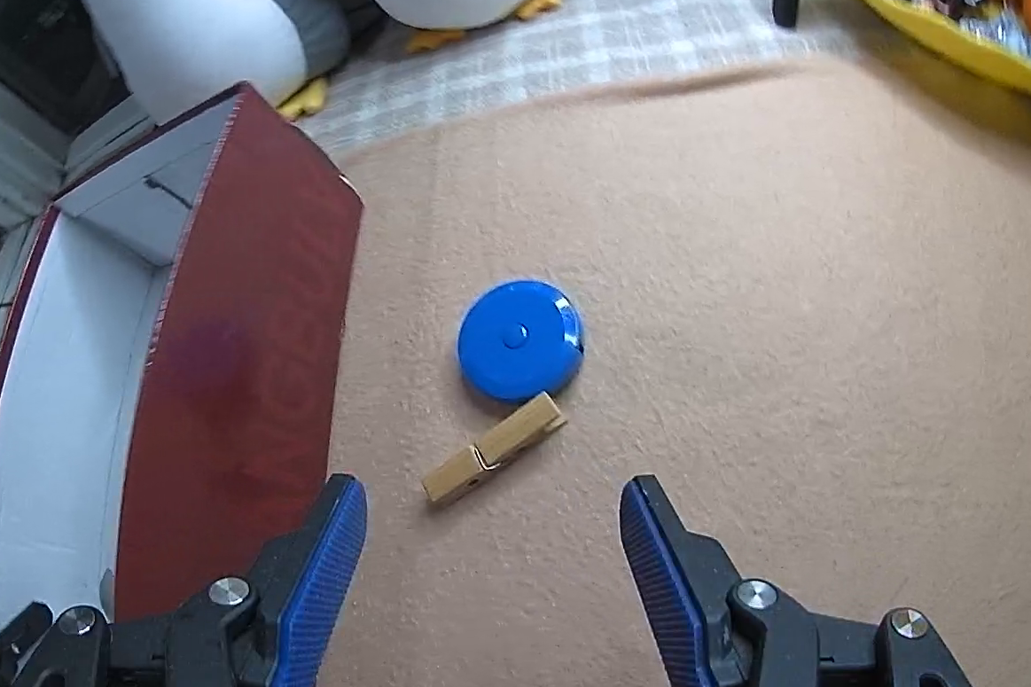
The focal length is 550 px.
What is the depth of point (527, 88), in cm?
28.3
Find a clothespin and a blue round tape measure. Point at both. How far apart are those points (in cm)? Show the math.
Clothespin: at (535, 419), depth ~ 19.9 cm
Blue round tape measure: at (520, 339), depth ~ 21.2 cm
Offset across the image ~ 3.0 cm
Depth offset = 21.2 - 19.9 = 1.3 cm
Straight-line distance = sqrt(offset across the image**2 + depth offset**2) = sqrt(3.0**2 + 1.3**2) = 3.3 cm
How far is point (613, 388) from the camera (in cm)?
20.5
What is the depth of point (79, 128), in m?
0.51
